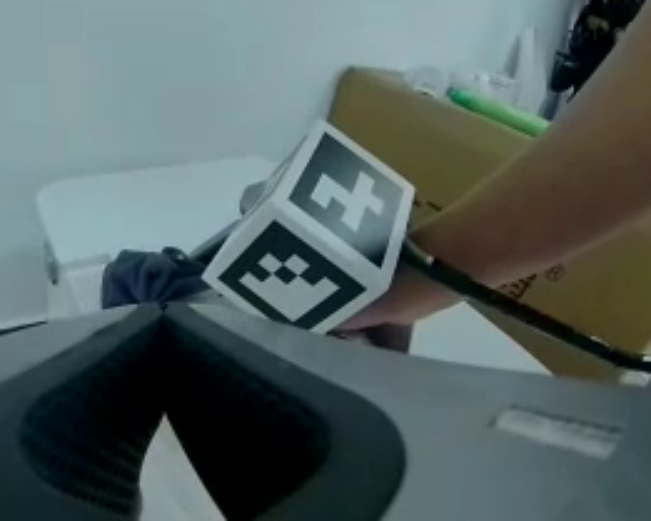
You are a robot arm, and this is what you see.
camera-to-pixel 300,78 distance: 750 mm.
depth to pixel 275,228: 162 mm.
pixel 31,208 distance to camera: 475 mm.
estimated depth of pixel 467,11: 1193 mm.
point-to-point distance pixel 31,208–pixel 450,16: 1307 mm.
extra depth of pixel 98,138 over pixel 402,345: 211 mm.
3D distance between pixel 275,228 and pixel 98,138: 486 mm.
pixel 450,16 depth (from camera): 1114 mm.
